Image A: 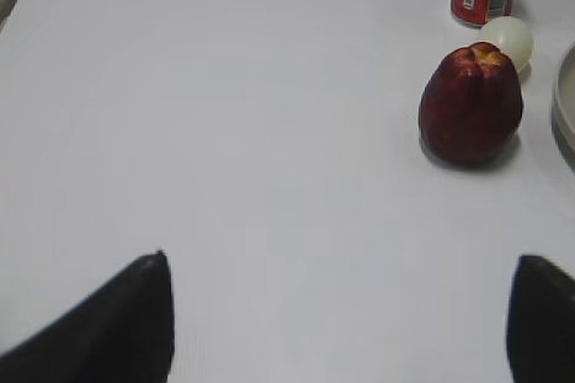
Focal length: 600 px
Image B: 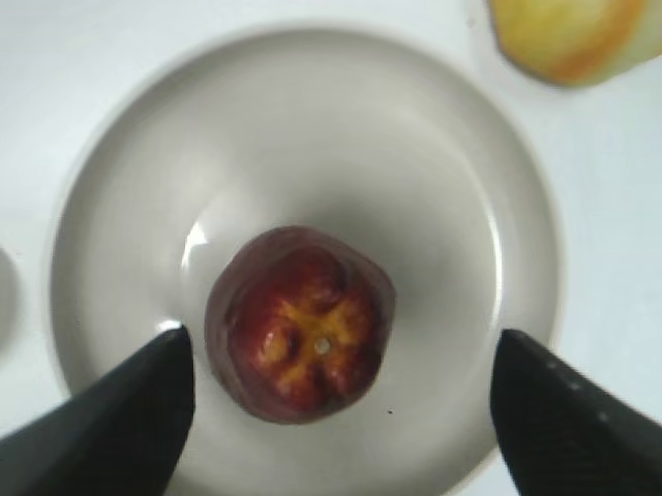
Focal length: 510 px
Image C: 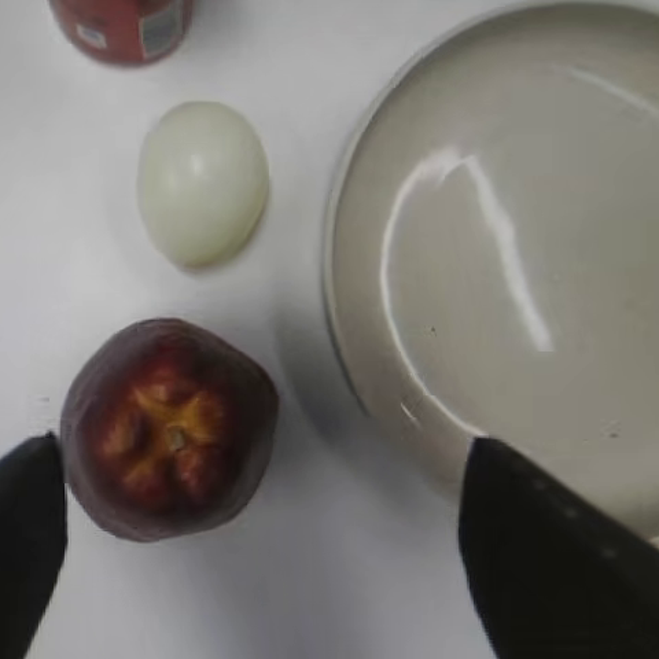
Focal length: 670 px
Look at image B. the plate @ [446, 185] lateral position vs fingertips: right: 5.7 centimetres
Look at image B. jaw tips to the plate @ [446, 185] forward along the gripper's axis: 16.4 centimetres
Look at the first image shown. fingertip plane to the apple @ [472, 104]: 30.0 centimetres
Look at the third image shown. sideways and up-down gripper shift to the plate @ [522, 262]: right: 9.5 centimetres; up: 0.3 centimetres
